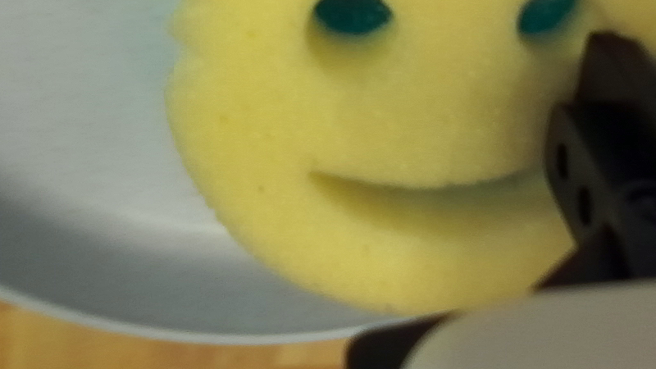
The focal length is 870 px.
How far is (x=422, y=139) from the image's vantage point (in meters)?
0.15

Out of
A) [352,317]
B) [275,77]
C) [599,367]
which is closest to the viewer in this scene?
[599,367]

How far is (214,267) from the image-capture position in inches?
8.25

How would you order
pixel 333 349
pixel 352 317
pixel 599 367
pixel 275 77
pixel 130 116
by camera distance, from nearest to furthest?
1. pixel 599 367
2. pixel 275 77
3. pixel 130 116
4. pixel 352 317
5. pixel 333 349

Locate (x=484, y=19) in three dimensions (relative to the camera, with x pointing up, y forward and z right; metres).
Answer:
(0.028, 0.146, 0.026)

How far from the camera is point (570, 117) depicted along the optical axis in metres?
0.14

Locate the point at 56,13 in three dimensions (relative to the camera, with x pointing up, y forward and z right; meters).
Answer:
(0.035, 0.173, -0.055)

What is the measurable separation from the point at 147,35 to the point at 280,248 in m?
0.06

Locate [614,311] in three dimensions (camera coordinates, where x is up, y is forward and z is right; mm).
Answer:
(-11, 79, 25)

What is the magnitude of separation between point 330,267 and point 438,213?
0.02 metres

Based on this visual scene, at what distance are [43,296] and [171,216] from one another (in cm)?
3.6

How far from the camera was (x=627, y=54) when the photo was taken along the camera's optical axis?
14.1 centimetres

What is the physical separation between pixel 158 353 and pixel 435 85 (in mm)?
123

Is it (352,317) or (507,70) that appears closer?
(507,70)

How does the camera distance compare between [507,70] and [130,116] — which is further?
[130,116]

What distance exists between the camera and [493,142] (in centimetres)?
15.7

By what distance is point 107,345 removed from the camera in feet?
0.75

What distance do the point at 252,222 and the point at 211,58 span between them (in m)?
0.03

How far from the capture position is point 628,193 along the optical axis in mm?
117

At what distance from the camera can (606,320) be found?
78 mm

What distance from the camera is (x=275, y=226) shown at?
159mm

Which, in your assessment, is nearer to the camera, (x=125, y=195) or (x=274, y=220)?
(x=274, y=220)

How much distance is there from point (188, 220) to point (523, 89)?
91mm
